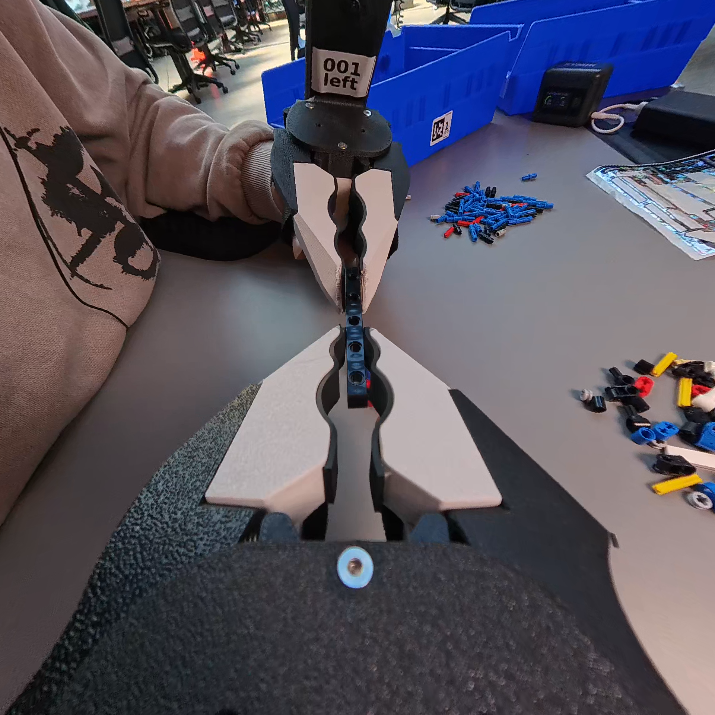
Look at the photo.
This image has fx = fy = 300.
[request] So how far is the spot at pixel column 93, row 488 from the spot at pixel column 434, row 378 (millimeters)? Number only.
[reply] 228
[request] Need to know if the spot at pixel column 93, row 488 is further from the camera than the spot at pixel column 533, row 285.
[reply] nope
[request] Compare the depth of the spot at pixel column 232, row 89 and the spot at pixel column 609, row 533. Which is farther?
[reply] spot at pixel column 232, row 89
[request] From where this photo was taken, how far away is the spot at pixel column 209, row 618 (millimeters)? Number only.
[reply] 44
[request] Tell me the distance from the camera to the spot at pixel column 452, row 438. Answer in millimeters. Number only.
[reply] 78
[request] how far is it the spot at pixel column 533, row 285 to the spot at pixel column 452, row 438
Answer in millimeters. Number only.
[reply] 230
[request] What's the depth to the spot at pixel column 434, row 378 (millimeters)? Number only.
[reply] 99
